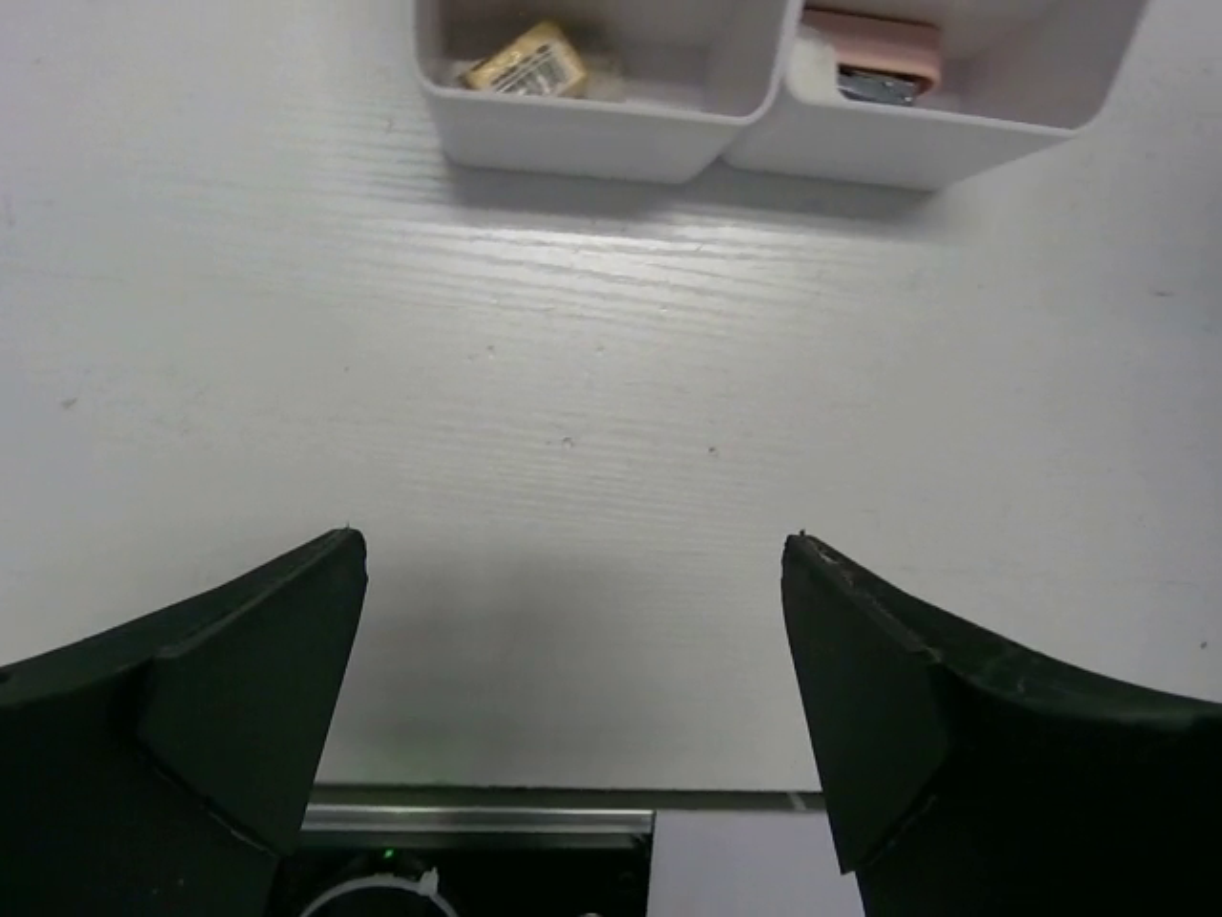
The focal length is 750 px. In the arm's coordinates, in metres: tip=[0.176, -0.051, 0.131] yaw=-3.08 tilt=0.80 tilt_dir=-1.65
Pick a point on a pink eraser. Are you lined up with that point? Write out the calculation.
Pink eraser: at (873, 39)
Spot straight below the gripper: (535, 480)
Error right in the image: about 0.111 m
Error up in the image: about 0.148 m
Image right, in the arm's axes = (cos(yaw), sin(yaw)) = (cos(-3.08), sin(-3.08)) = (-0.998, -0.062)
Image up, in the arm's axes = (-sin(yaw), cos(yaw)) = (0.062, -0.998)
Move = error right * image right + error up * image up = 0.111 * (-0.998, -0.062) + 0.148 * (0.062, -0.998) = (-0.102, -0.155) m
Target = tip + move = (0.176, -0.051) + (-0.102, -0.155) = (0.074, -0.206) m
Length of the move = sqrt((-0.102)^2 + (-0.155)^2) = 0.186 m
Lined up (within 0.02 m)? 0.186 >= 0.02, so no
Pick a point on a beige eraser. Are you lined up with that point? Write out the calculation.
Beige eraser: at (524, 62)
Spot straight below the gripper: (535, 480)
Error right in the image: about -0.005 m
Error up in the image: about 0.133 m
Image right, in the arm's axes = (cos(yaw), sin(yaw)) = (cos(-3.08), sin(-3.08)) = (-0.998, -0.062)
Image up, in the arm's axes = (-sin(yaw), cos(yaw)) = (0.062, -0.998)
Move = error right * image right + error up * image up = -0.005 * (-0.998, -0.062) + 0.133 * (0.062, -0.998) = (0.013, -0.132) m
Target = tip + move = (0.176, -0.051) + (0.013, -0.132) = (0.189, -0.183) m
Length of the move = sqrt(0.013^2 + (-0.132)^2) = 0.133 m
Lined up (within 0.02 m)? 0.133 >= 0.02, so no
